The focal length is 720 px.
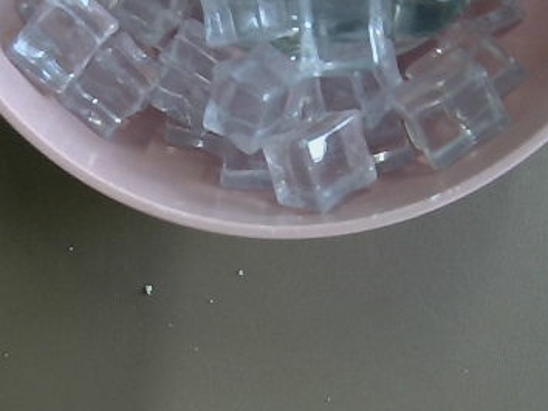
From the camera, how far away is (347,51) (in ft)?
0.658

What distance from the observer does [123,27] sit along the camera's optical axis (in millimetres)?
228

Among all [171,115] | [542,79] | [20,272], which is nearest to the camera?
[542,79]

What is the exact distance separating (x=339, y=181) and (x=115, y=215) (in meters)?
0.112

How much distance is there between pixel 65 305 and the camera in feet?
0.931

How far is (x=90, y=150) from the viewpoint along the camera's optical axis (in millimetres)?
207

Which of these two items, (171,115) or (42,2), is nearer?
(42,2)

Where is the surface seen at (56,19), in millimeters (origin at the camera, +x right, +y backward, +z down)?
(-65, -214, -56)

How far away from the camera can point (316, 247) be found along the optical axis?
0.945 ft

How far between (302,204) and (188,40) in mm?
63

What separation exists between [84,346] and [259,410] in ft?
0.250

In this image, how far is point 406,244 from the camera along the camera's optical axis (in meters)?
0.290

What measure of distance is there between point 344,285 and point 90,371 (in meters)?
0.109

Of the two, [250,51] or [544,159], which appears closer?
[250,51]

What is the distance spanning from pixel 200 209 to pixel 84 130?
0.164 ft

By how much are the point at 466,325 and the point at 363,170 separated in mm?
109

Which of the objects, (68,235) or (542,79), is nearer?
(542,79)

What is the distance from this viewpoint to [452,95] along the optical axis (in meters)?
0.212

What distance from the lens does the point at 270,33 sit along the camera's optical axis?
205 mm

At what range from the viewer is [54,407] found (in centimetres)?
28.4

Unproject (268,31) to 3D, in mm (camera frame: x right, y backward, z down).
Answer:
(-2, -204, -48)

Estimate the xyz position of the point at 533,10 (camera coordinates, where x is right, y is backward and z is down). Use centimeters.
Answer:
(8.2, -24.3, -6.2)

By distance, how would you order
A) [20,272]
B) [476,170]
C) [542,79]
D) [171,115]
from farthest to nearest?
1. [20,272]
2. [171,115]
3. [542,79]
4. [476,170]
